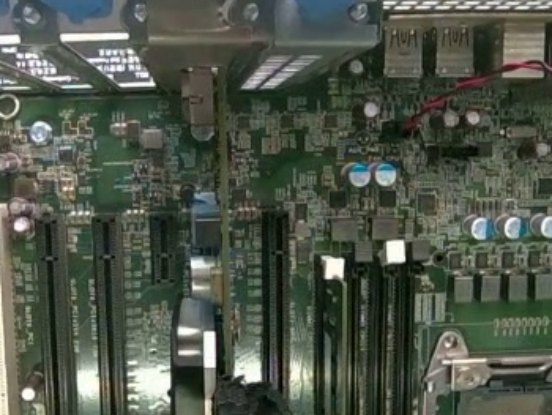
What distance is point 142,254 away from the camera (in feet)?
0.74

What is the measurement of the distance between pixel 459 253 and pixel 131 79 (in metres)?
0.14

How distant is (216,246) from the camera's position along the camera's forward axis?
0.16 m

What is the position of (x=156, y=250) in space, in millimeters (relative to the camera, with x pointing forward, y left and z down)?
(224, 44, 16)

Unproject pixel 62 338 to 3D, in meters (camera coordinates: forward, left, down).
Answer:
(0.224, 0.080, 0.049)

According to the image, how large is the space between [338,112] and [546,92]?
0.227 ft

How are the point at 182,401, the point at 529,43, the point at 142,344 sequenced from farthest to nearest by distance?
1. the point at 142,344
2. the point at 529,43
3. the point at 182,401

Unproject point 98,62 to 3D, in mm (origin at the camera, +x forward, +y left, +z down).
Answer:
(153, 45, -37)

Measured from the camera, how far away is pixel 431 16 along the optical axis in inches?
7.86

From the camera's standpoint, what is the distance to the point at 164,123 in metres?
0.22

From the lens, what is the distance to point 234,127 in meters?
0.23

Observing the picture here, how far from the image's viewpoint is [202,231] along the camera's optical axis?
0.16m

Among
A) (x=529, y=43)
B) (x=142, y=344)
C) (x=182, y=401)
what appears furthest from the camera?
(x=142, y=344)

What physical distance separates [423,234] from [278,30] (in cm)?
14.0

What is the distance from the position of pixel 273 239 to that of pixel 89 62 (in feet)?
0.33

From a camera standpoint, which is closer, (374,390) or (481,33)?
(481,33)

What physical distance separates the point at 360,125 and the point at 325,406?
0.11 m

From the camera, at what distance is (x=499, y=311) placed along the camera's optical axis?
0.25 m

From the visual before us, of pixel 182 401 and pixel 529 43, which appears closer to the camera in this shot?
pixel 182 401

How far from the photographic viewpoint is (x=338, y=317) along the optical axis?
215 mm

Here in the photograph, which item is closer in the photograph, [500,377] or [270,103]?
[270,103]

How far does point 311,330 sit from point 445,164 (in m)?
0.08

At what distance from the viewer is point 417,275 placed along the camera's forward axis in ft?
0.76
